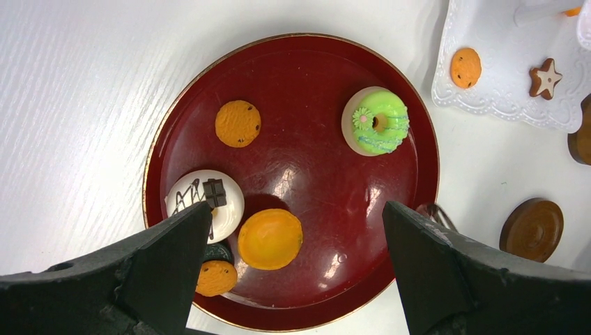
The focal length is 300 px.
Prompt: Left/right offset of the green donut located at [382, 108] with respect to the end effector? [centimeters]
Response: Right by 8.2 centimeters

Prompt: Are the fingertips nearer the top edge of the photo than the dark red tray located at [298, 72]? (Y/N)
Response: N

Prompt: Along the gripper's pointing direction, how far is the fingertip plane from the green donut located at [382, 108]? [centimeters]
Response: 14.7 centimeters

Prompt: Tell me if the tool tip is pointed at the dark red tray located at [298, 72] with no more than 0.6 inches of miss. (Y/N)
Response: N

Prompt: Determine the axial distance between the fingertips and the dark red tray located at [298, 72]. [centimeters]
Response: 17.3 centimeters

